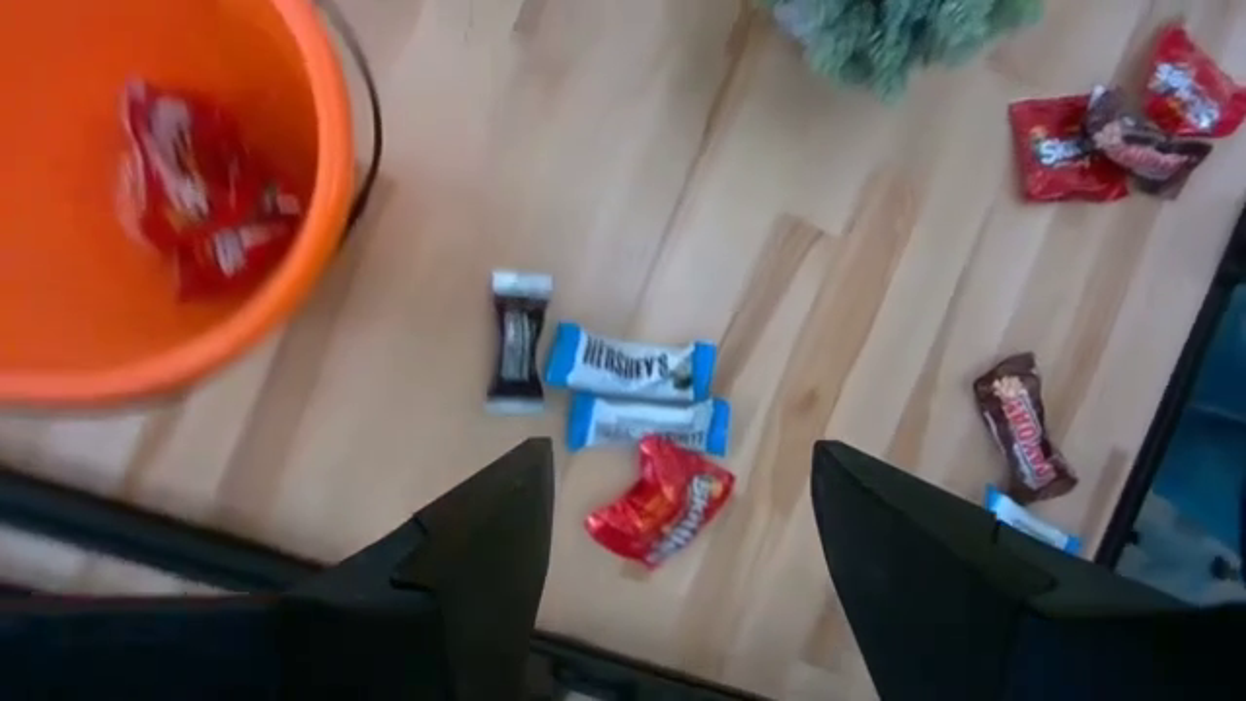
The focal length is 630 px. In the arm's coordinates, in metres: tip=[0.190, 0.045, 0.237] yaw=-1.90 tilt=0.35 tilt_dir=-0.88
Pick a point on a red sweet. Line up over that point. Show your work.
Red sweet: at (1065, 172)
Going straight down, the gripper lands at: (568, 372)
Offset right in the image ≈ 0.318 m
Offset up in the image ≈ 0.123 m
Image right, in the arm's axes = (cos(yaw), sin(yaw)) = (cos(-1.90), sin(-1.90)) = (-0.323, -0.946)
Image up, in the arm's axes = (-sin(yaw), cos(yaw)) = (0.946, -0.323)
Move = offset right * image right + offset up * image up = 0.318 * (-0.323, -0.946) + 0.123 * (0.946, -0.323) = (0.014, -0.341) m
Goal = tip + move = (0.190, 0.045) + (0.014, -0.341) = (0.204, -0.296) m
Distance to move = sqrt(0.014^2 + (-0.341)^2) = 0.341 m
Lined up to begin with (within 0.02 m)? 0.341 >= 0.02, so no
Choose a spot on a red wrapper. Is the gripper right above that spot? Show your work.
Red wrapper: at (651, 522)
Going straight down, the gripper lands at: (568, 372)
Offset right in the image ≈ 0.044 m
Offset up in the image ≈ -0.083 m
Image right, in the arm's axes = (cos(yaw), sin(yaw)) = (cos(-1.90), sin(-1.90)) = (-0.323, -0.946)
Image up, in the arm's axes = (-sin(yaw), cos(yaw)) = (0.946, -0.323)
Move = offset right * image right + offset up * image up = 0.044 * (-0.323, -0.946) + (-0.083) * (0.946, -0.323) = (-0.093, -0.015) m
Goal = tip + move = (0.190, 0.045) + (-0.093, -0.015) = (0.097, 0.030) m
Distance to move = sqrt((-0.093)^2 + (-0.015)^2) = 0.094 m
Lined up (within 0.02 m)? 0.094 >= 0.02, so no
